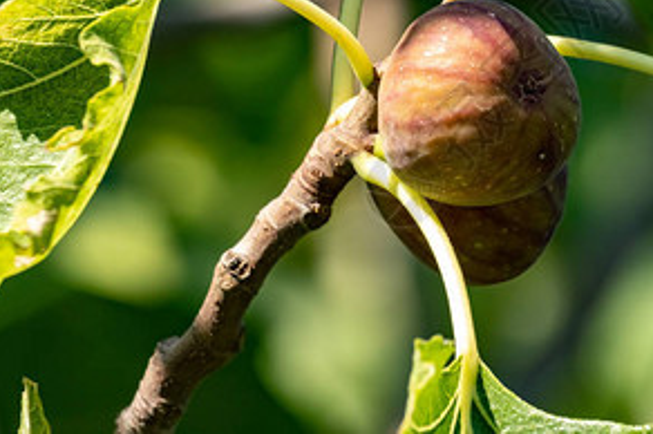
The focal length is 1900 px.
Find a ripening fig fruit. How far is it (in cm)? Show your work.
Position in the image: (477, 106)
Edge pixels: (455, 1), (499, 202)
Size in pixels = √((499 − 455)² + (202 − 1)²) = 206 px
Actual size ≈ 4.4 cm
Depth = focal length × actual size / size in pixels = 1900 × 4.4 / 206 = 40.6 cm
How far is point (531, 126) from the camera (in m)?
0.40
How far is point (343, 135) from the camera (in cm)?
43.5
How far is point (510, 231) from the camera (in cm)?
44.9
